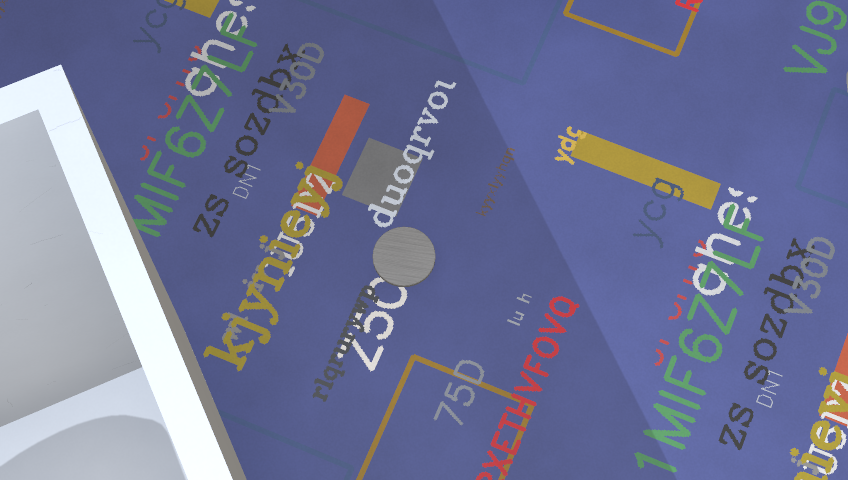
The coin near (x=404, y=256) lies at roughly 632 millimetres from the camera.
The distance from the camera to the spot at (x=717, y=335) is 623 millimetres.
In camera coordinates, the spot at (x=121, y=178) has a depth of 646 millimetres.
The distance between the lens and the spot at (x=91, y=469) is 603 millimetres.
By my estimate, the spot at (x=105, y=133) is 653 millimetres from the camera.
The range from the camera to the spot at (x=637, y=427) is 611 millimetres.
